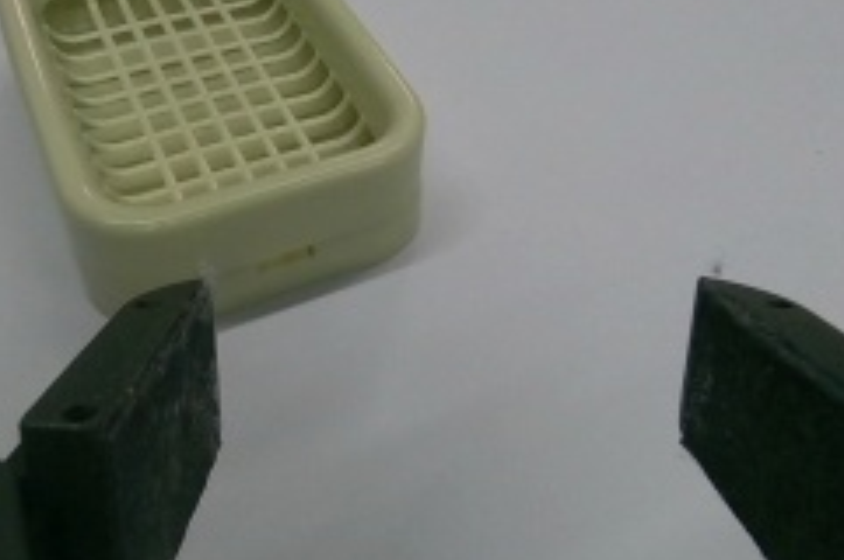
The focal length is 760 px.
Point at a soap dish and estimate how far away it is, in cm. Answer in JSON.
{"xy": [208, 92], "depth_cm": 20.1}
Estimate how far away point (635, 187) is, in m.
0.21
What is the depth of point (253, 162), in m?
0.18
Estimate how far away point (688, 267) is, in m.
0.19
